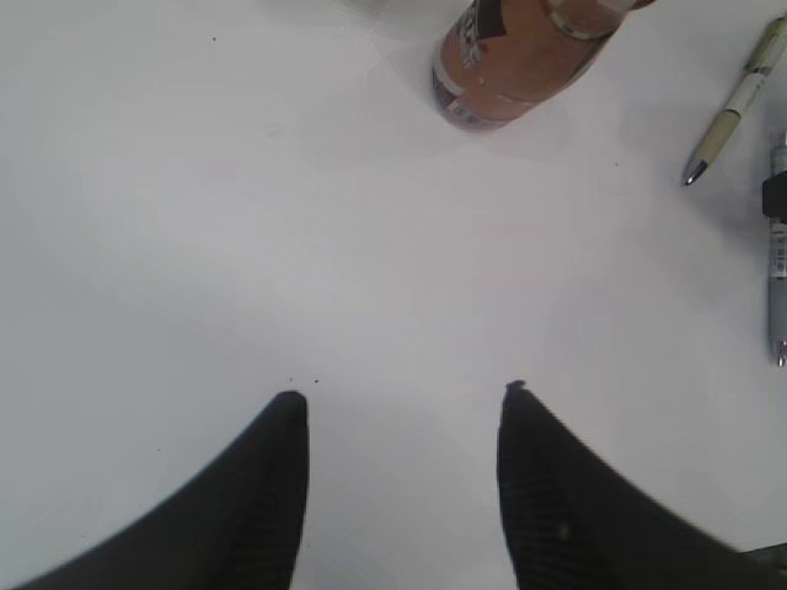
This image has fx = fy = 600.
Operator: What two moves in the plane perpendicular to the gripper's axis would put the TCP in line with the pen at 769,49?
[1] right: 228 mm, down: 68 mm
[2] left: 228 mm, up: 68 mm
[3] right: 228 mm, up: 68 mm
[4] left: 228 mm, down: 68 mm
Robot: [3]
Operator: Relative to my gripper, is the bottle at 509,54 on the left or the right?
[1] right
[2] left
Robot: [1]
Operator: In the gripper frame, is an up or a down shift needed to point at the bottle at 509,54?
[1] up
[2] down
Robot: [1]
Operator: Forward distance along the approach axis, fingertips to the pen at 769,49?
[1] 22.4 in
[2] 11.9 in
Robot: [2]
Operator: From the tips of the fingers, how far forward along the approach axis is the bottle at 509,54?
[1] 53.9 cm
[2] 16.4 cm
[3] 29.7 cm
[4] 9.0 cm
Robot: [2]
